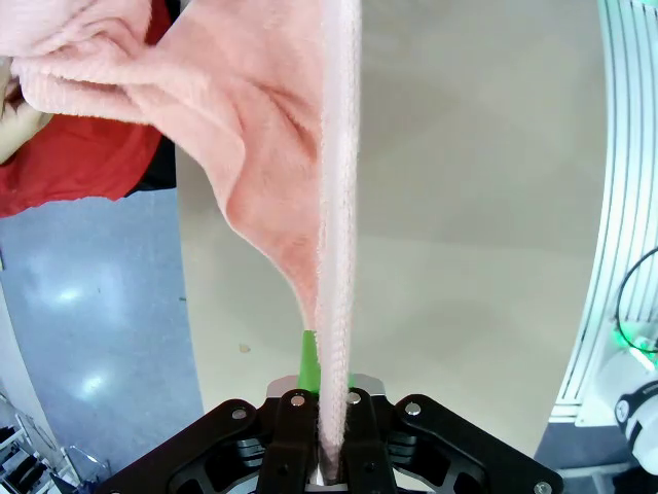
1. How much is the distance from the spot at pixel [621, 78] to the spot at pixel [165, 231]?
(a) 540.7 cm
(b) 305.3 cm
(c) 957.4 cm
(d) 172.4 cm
(d)
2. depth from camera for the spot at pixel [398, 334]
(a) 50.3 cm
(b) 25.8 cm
(a)
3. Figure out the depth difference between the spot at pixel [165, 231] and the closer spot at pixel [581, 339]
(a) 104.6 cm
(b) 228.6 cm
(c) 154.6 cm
(a)
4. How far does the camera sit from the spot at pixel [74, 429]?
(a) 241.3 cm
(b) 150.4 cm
(a)
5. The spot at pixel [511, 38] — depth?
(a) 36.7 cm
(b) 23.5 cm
(a)
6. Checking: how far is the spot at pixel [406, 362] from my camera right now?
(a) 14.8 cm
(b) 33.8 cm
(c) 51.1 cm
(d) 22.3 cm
(c)
